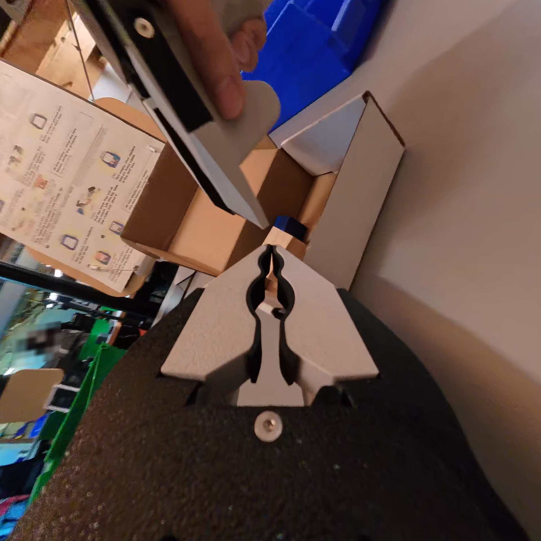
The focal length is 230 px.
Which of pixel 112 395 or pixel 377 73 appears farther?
pixel 377 73

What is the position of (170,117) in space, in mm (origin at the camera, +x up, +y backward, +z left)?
(77, -114, 50)

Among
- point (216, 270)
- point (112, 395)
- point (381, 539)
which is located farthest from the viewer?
point (216, 270)

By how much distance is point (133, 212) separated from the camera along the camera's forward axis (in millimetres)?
249

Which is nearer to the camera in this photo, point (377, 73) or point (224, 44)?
point (224, 44)

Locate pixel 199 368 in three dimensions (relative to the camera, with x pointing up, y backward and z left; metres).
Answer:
(-0.028, -0.066, 0.021)

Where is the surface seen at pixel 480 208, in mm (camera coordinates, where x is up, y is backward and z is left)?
(33, -120, -111)

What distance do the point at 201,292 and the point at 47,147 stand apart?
56.6 centimetres

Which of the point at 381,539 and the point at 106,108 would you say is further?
the point at 106,108

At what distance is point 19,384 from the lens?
1350mm

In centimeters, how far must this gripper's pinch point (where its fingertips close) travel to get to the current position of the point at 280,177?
10.7

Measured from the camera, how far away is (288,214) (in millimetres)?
238

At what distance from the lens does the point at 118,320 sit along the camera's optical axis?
4.765ft

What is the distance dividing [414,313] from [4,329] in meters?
7.580

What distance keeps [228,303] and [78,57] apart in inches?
293.67

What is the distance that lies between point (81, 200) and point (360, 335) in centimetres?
54.7

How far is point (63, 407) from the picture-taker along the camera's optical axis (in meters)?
1.512

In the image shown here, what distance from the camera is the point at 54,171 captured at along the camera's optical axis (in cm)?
42.7

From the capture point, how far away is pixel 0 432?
15.831ft

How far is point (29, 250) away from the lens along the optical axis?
43.4 cm

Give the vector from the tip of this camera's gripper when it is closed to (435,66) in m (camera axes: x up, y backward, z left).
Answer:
(0.149, -0.029, -0.133)

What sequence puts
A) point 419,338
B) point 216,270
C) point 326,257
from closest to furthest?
point 419,338, point 326,257, point 216,270

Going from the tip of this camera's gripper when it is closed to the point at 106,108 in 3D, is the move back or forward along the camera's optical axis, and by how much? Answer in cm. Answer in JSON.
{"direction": "forward", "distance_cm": 27.7}

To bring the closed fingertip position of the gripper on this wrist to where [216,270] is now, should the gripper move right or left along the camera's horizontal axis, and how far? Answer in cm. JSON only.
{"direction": "left", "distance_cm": 5.4}

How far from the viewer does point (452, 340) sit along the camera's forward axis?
0.108 metres

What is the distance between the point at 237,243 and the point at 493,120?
195mm

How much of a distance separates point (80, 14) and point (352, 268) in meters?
0.209
